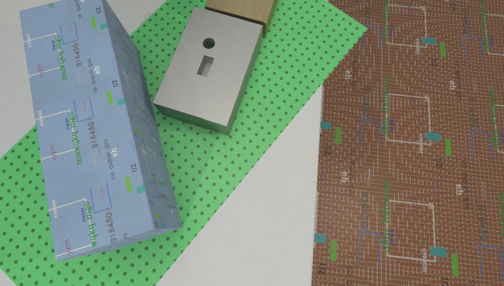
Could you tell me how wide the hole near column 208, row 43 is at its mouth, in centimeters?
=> 1.6
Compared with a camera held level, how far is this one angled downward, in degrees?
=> 75
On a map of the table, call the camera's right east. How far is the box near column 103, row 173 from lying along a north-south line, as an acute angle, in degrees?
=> 19
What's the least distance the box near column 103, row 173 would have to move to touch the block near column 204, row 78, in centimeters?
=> 1.0
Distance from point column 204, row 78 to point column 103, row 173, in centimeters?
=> 16.6
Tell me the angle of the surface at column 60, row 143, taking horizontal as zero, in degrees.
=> 0
